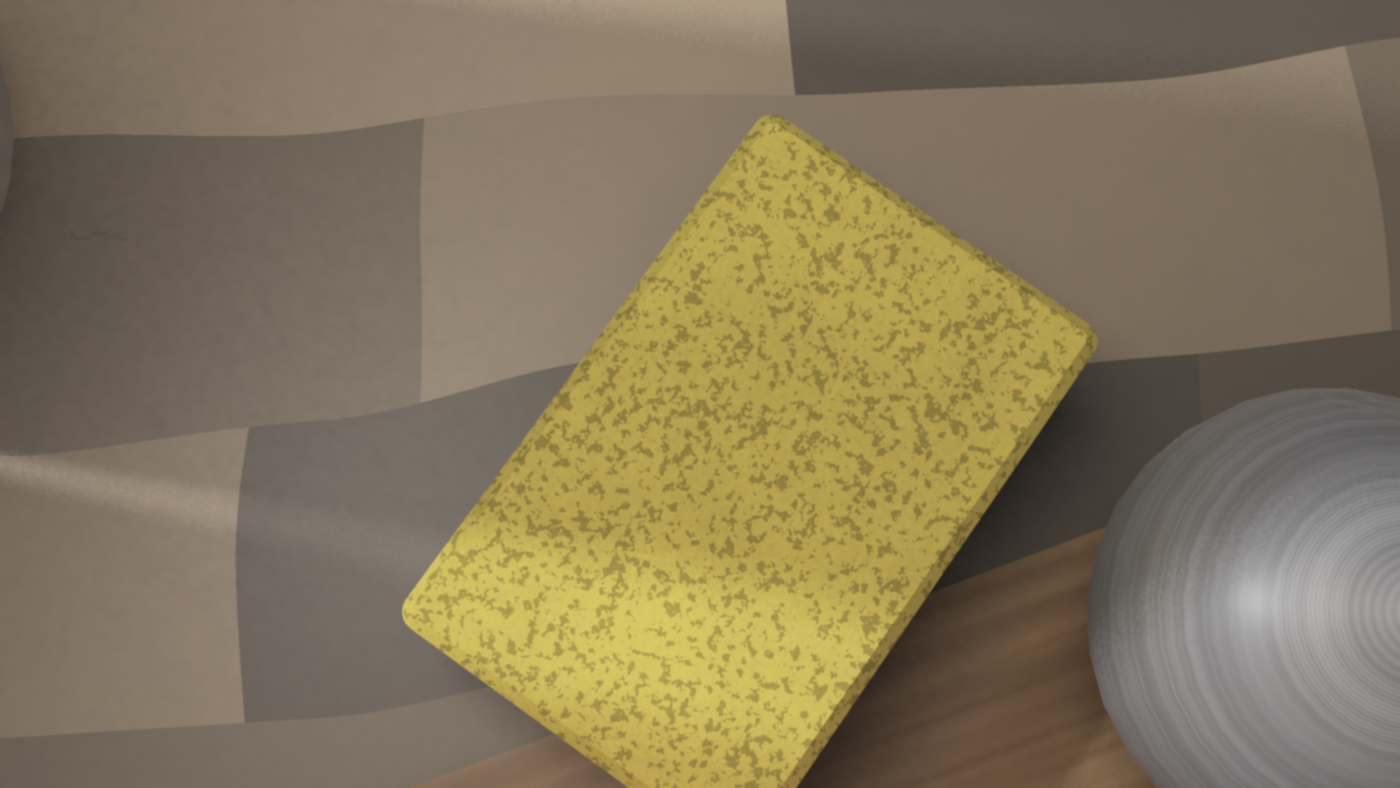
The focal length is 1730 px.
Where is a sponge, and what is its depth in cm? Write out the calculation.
Location: (751, 476)
Edge pixels: (566, 741), (941, 225)
Span in the image = sqrt((941 - 566)**2 + (741 - 225)**2) = 638 px
Physical span ~ 9.5 cm
Distance from the camera = focal length * physical span / span in the image = 1730 * 9.5 / 638 = 25.8 cm
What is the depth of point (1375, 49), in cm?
31.1
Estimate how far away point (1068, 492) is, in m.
0.30
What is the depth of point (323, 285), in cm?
30.4
